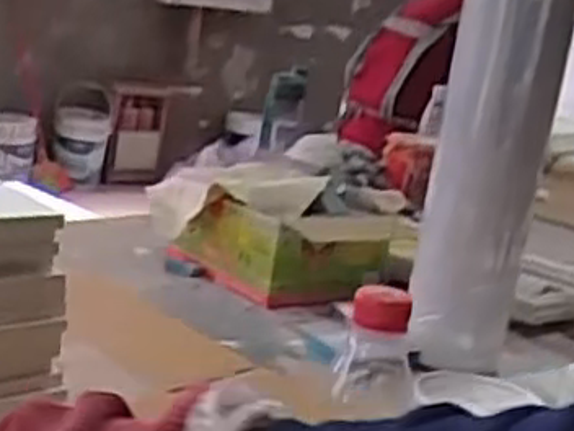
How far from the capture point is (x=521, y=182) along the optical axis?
1.147 metres

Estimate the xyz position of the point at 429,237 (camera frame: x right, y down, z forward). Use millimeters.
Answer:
(147, 24, 1131)

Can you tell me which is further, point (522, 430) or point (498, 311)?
point (498, 311)

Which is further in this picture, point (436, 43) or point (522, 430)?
point (436, 43)

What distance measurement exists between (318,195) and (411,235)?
0.417 ft

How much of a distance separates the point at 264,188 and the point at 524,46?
386 millimetres

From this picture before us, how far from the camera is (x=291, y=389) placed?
108.9cm

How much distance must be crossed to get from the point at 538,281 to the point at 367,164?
62.4 centimetres

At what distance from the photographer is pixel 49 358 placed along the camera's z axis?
817 mm

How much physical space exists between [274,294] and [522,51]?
393 mm

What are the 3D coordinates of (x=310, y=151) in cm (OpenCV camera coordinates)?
(3.9, -11.1, 188.7)

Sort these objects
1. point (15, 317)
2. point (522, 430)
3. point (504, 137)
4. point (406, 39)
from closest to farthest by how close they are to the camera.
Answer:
1. point (522, 430)
2. point (15, 317)
3. point (504, 137)
4. point (406, 39)

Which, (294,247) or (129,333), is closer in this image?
(129,333)

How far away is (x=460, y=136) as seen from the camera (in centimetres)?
113.0

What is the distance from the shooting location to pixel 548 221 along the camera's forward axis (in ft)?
7.012

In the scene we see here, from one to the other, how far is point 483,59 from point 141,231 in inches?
22.02

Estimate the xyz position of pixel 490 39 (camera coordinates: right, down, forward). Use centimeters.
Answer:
(20.1, -17.4, 112.5)

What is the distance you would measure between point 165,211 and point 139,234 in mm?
83

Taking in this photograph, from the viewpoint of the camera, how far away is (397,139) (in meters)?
1.988

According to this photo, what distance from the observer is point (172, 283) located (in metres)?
1.336

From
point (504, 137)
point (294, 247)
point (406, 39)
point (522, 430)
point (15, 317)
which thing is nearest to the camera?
point (522, 430)

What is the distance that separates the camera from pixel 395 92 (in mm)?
2412

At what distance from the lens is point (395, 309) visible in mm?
584
